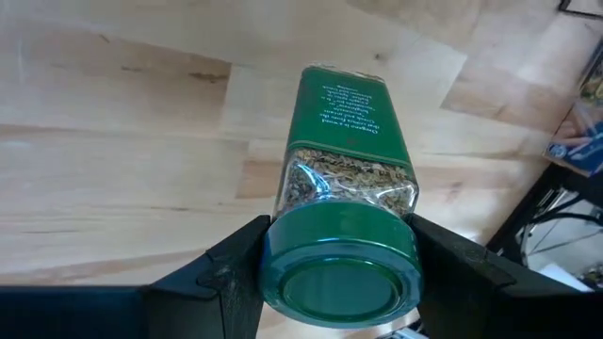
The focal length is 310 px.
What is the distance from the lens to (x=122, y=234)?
0.180 metres

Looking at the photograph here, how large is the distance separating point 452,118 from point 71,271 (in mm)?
303

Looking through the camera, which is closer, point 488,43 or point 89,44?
point 89,44

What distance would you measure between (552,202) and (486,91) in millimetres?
313

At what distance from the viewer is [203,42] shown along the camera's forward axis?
141 millimetres

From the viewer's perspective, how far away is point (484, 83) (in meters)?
0.262

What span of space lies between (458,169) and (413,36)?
183 millimetres

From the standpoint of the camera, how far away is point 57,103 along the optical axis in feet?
0.419

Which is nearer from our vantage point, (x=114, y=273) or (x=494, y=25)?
(x=114, y=273)

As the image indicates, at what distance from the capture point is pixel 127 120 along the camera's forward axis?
0.145 metres

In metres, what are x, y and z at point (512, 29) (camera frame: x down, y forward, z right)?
(-0.113, 0.239, 0.165)

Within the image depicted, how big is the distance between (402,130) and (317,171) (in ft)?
0.582

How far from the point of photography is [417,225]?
88mm

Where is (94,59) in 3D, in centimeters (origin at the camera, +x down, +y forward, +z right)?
(-4.7, 12.5, -8.7)

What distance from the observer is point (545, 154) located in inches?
16.41

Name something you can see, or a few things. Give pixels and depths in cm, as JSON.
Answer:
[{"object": "green-lidded jar", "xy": [344, 226], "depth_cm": 7.5}]

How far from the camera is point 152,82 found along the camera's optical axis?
0.461ft

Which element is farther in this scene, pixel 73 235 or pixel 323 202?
pixel 73 235
